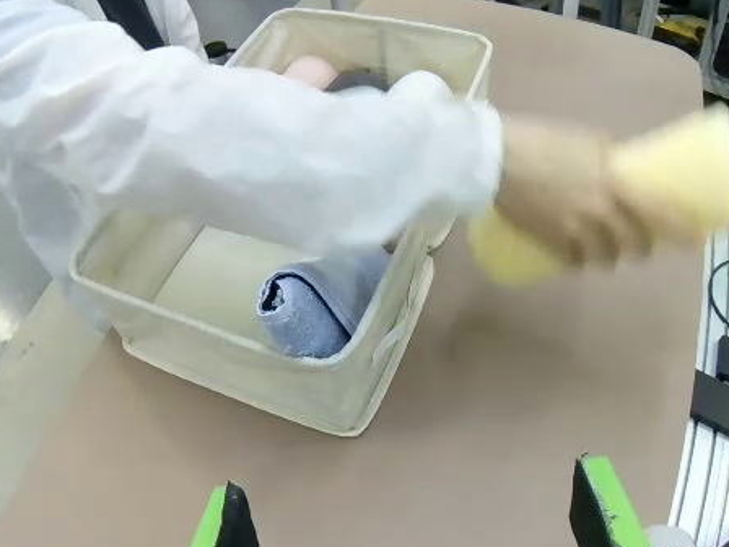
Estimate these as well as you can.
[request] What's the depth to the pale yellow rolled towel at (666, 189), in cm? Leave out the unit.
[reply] 36.7
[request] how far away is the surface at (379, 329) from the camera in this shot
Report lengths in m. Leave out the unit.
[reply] 0.464
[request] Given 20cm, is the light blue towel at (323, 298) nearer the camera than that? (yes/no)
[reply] no
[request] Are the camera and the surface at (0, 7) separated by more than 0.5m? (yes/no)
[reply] no
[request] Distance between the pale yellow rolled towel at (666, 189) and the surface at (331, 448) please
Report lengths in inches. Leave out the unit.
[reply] 13.8
